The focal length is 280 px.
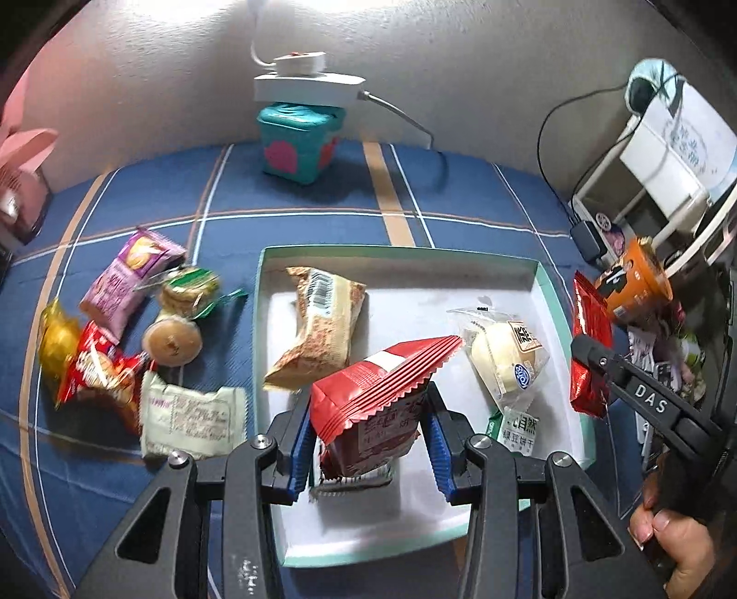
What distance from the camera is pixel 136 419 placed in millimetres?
145

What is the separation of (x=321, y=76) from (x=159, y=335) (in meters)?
0.282

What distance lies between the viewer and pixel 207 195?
263 mm

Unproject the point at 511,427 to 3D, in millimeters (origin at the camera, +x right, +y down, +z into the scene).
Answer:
(113, 86, 188)

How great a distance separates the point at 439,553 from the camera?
158mm

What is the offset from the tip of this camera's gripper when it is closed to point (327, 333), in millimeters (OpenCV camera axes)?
(-25, -24, 45)

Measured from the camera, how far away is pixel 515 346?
0.623 ft

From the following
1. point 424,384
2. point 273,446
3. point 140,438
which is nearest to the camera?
point 273,446

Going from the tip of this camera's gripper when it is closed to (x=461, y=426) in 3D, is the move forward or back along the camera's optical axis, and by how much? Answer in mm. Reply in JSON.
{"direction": "back", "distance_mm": 44}

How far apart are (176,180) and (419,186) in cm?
31.5

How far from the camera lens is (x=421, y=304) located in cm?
25.0

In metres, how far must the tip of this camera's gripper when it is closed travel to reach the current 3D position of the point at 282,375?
0.064

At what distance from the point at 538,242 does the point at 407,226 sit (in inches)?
8.31

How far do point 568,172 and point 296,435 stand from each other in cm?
68.7

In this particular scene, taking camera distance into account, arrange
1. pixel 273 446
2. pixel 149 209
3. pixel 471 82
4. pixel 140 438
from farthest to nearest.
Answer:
pixel 471 82 → pixel 149 209 → pixel 140 438 → pixel 273 446

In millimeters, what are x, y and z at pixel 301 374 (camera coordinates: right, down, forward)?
(-41, 36, 170)

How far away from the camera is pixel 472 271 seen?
10.80 inches

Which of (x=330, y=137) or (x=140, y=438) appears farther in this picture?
(x=330, y=137)

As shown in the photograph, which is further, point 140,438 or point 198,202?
point 198,202

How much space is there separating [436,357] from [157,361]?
0.655 ft

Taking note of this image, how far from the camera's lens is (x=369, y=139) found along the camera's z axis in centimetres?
36.4

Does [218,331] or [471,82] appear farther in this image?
[471,82]

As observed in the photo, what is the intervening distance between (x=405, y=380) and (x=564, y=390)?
25.2cm

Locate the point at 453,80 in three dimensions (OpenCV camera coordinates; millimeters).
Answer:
(121, -332, 282)

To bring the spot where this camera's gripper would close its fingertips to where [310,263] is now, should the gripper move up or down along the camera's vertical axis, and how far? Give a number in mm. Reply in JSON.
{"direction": "up", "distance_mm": 78}

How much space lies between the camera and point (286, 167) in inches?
10.97

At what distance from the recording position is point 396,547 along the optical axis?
0.141 meters
